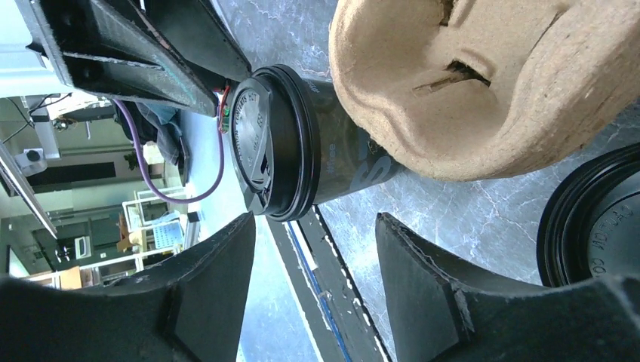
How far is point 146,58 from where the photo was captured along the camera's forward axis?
173mm

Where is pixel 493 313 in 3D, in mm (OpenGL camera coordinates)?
(27, -20, -50)

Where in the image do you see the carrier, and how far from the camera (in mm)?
[468,83], 135 mm

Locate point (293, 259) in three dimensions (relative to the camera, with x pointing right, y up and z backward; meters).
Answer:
(-0.029, -0.093, -0.391)

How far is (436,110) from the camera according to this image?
0.416ft

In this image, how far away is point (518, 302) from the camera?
44mm

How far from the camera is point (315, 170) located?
0.161 metres

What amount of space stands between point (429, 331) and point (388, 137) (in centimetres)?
7.4

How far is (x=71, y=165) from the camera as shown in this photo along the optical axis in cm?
426.6

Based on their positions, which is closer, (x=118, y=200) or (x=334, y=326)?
(x=334, y=326)

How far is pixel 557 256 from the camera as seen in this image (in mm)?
134

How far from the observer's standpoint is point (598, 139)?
13.3cm

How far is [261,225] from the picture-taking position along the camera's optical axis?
0.466m

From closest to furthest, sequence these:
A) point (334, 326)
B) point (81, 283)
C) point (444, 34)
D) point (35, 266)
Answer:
point (444, 34), point (334, 326), point (81, 283), point (35, 266)

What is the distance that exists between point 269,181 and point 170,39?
0.125 metres

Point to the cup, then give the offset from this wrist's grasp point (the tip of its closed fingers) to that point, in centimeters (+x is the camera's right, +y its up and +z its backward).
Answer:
(333,158), offset (0.9, 2.9, -2.2)

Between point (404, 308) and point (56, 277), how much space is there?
3734 mm

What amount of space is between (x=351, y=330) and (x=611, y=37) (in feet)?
0.981

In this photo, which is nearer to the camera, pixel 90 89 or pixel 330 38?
pixel 330 38
